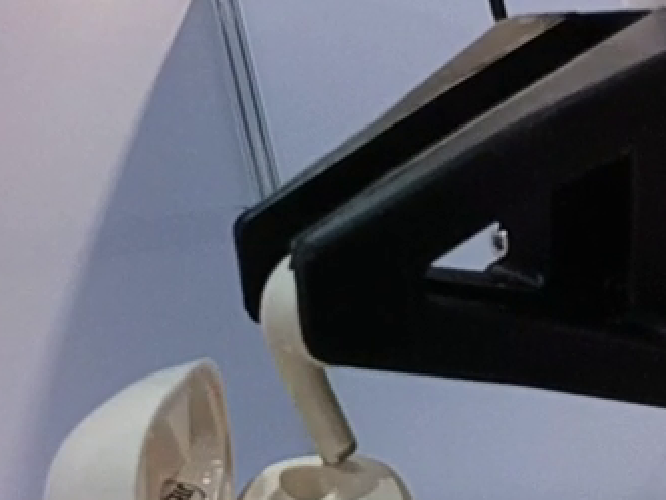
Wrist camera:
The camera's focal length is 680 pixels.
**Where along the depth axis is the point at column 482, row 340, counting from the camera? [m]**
0.086 m

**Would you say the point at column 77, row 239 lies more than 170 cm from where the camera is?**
no

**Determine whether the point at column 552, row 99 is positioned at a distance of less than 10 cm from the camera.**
yes

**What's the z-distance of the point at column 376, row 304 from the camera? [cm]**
8.1 cm

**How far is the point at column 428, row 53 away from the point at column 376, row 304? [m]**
0.825 m

